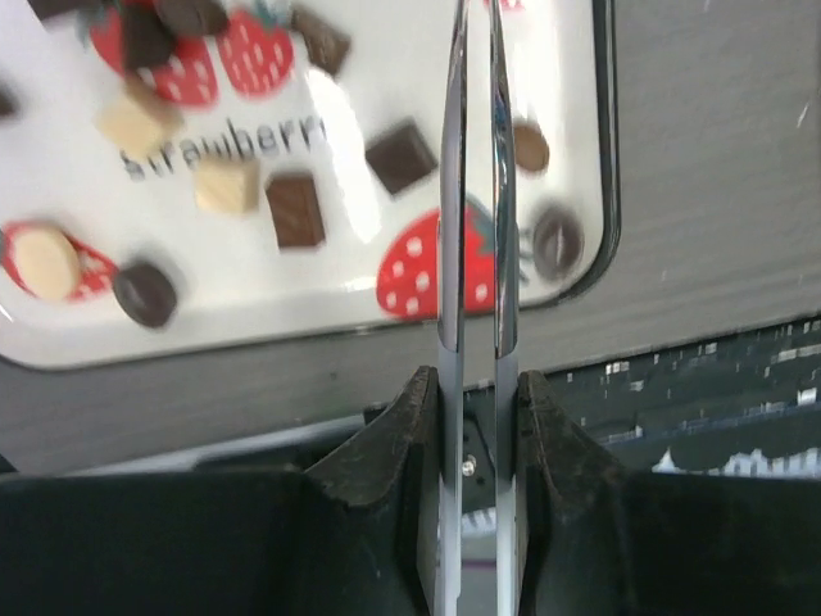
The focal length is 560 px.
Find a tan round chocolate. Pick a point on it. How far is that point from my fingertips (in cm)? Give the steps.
Where the fingertips would meet: at (474, 378), depth: about 14.9 cm
Tan round chocolate: at (530, 144), depth: about 25.0 cm
Forward = object depth - fingertip depth = 25.0 - 14.9 = 10.1 cm
Right of the fingertips: about 2.4 cm
Down from the fingertips: about -9.3 cm
Distance = sqrt(forward^2 + right^2 + down^2) = sqrt(10.1^2 + 2.4^2 + (-9.3)^2) = 13.9 cm
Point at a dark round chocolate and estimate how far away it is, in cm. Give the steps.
Pixel: (145, 294)
Edges: (126, 314), (164, 275)
Size in pixels = sqrt((164 - 126)^2 + (314 - 275)^2) = 54 px
Actual size: about 2.6 cm
Depth = focal length * actual size / size in pixels = 560 * 2.6 / 54 = 27.0 cm
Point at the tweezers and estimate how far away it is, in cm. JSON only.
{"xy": [508, 381], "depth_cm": 13.0}
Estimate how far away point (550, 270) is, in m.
0.277
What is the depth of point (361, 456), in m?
0.087
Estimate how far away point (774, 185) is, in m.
0.277
